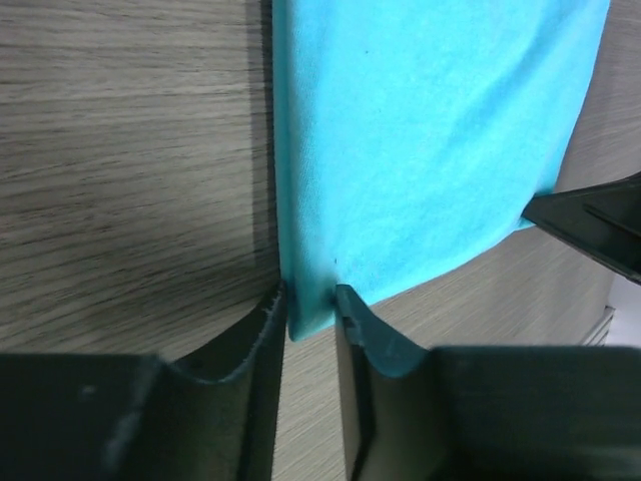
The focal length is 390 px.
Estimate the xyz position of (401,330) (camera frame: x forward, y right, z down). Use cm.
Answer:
(21.9, 4.4, 4.9)

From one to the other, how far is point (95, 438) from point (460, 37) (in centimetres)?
18.9

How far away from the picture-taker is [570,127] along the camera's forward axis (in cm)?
27.2

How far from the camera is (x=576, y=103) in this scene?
26.8cm

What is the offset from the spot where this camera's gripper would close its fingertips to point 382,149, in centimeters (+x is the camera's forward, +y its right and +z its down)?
(0.5, 2.7, -5.5)

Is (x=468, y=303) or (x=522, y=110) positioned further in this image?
(x=468, y=303)

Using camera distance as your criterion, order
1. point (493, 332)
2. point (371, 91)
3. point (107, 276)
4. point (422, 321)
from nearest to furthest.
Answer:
point (107, 276)
point (371, 91)
point (422, 321)
point (493, 332)

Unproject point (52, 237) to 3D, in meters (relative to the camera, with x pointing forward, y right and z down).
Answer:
(0.098, -0.068, -0.001)

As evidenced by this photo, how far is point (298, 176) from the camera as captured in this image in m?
0.132

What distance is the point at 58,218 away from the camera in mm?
97

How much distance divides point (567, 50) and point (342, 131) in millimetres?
188

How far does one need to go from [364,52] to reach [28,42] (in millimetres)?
96

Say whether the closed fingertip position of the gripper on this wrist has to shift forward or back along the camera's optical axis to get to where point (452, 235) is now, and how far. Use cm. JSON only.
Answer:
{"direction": "forward", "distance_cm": 5.2}

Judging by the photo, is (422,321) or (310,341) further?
(422,321)

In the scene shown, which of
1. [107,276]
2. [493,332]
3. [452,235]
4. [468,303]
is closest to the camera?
[107,276]

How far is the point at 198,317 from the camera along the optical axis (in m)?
0.132

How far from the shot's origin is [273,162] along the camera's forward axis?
0.441 ft

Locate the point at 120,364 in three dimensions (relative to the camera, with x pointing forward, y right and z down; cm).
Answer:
(3.3, -1.7, 1.0)

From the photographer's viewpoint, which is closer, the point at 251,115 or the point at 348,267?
the point at 251,115

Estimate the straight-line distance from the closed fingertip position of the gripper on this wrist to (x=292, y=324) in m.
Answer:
0.015

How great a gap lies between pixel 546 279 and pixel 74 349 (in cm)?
37.5

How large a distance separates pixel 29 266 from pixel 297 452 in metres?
0.146

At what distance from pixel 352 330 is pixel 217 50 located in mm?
86

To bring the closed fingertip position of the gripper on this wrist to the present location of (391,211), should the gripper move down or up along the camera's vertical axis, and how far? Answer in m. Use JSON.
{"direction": "up", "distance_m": 0.031}

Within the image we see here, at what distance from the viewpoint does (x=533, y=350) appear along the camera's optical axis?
34 millimetres

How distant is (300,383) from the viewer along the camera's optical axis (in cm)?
17.6

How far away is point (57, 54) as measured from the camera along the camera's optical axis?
88mm
